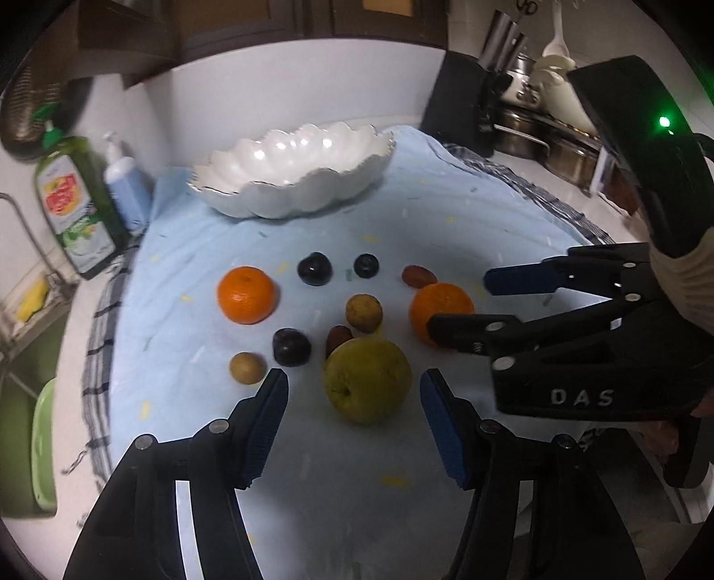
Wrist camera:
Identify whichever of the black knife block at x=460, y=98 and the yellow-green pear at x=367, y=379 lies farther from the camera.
the black knife block

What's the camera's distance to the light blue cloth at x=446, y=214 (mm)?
~299 millimeters

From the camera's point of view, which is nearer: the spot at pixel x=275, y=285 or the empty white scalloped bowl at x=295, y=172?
the spot at pixel x=275, y=285

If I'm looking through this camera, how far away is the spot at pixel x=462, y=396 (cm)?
~15.7 centimeters

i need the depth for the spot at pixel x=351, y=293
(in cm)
~22.3 centimeters

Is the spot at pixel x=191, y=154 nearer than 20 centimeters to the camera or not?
no

